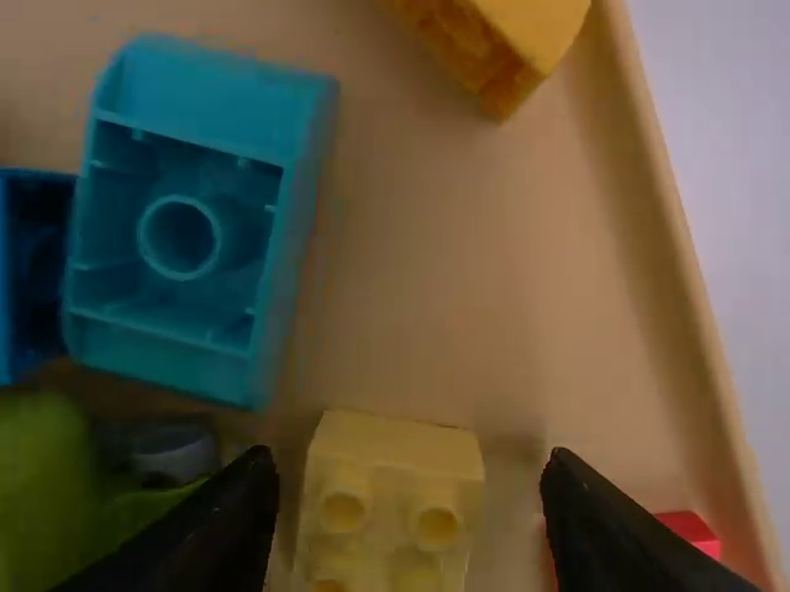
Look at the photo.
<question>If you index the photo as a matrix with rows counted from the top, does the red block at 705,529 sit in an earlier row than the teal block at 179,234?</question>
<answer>no</answer>
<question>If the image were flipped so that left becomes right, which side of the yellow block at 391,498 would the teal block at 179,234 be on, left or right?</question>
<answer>right</answer>
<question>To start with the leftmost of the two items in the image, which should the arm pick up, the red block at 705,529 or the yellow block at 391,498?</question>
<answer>the yellow block</answer>
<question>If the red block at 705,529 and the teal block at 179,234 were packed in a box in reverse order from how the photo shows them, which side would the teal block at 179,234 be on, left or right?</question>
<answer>right</answer>
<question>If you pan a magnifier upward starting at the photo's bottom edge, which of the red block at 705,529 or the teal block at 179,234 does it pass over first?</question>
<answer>the red block</answer>
